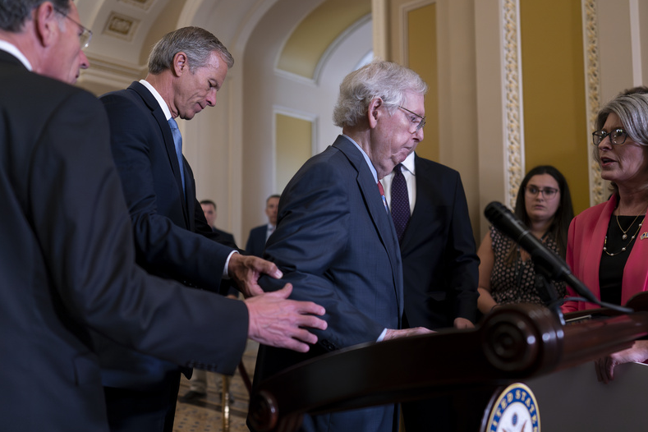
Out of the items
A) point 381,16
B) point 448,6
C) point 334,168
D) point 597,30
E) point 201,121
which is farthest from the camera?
point 201,121

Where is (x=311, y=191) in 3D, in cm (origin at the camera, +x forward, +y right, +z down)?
(155, -3, -6)

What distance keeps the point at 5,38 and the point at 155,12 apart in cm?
777

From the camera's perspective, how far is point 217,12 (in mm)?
8042

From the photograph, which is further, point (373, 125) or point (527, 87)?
point (527, 87)

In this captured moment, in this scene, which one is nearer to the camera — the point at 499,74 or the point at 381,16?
the point at 499,74

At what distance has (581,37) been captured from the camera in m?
3.50

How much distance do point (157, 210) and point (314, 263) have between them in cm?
65

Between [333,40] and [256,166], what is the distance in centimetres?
229

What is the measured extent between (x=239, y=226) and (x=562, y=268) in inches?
300

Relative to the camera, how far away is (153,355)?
3.72 feet

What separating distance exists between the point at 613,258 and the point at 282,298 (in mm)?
1153

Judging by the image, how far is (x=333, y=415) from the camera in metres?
1.48

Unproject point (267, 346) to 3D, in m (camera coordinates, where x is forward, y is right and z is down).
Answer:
(1.64, -0.15, 0.35)

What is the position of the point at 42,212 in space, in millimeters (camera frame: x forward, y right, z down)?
(1074, -474, -6)

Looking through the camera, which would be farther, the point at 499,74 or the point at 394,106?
the point at 499,74

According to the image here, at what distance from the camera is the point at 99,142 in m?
1.13

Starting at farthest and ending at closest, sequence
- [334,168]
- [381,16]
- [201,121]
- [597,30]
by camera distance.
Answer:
1. [201,121]
2. [381,16]
3. [597,30]
4. [334,168]

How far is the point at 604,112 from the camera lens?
196cm

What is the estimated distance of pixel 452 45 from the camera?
4.07 m

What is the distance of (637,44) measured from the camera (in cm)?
320

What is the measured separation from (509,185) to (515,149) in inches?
8.7

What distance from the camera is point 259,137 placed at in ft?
29.1
